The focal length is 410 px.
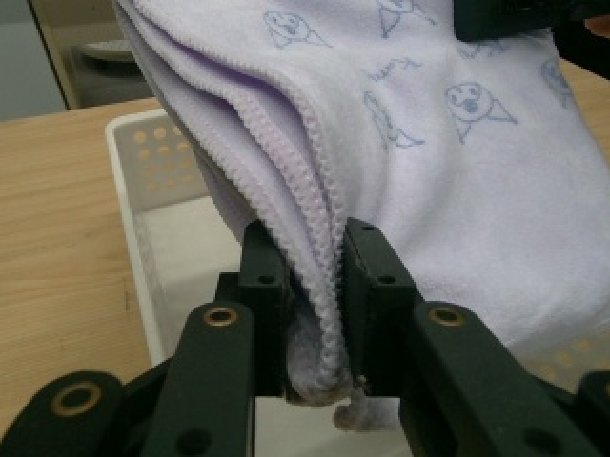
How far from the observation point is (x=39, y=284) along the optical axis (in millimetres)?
276

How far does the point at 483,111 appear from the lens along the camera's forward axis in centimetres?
17.3

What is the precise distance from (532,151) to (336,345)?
0.129 meters

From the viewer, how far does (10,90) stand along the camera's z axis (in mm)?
1137

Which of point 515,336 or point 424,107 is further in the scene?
point 424,107

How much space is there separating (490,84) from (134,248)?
180 mm

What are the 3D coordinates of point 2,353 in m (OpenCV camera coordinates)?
(-0.188, 0.078, 0.238)

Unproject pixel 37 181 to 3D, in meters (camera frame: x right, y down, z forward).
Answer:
(-0.243, -0.043, 0.351)

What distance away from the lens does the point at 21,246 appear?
29.8 cm

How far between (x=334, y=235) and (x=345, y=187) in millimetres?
13

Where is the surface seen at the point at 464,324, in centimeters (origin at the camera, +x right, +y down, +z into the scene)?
(2.6, 1.6, 7.1)

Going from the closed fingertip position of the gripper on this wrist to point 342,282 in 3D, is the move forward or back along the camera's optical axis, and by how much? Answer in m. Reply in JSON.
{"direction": "back", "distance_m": 0.018}

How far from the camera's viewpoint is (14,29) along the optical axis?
1059 millimetres

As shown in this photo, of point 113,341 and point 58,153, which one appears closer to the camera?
point 113,341

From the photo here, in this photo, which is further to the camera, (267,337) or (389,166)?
(389,166)

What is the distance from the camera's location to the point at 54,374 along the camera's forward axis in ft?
0.766

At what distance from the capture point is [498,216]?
0.478 ft

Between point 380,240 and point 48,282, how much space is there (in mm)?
275

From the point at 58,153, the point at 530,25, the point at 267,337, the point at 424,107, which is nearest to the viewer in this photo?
the point at 267,337

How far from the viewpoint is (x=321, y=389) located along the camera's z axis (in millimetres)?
89

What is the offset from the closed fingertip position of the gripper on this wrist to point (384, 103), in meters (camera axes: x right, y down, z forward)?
(0.028, -0.050, 0.034)

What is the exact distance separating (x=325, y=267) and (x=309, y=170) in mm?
22

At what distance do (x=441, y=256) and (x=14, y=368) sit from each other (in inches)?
9.97

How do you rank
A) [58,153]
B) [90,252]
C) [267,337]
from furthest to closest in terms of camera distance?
1. [58,153]
2. [90,252]
3. [267,337]

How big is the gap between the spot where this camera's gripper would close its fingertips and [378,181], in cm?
2.9

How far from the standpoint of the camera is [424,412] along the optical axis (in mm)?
72

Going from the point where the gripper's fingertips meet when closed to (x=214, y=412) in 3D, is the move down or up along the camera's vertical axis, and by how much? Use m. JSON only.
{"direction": "down", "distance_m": 0.016}
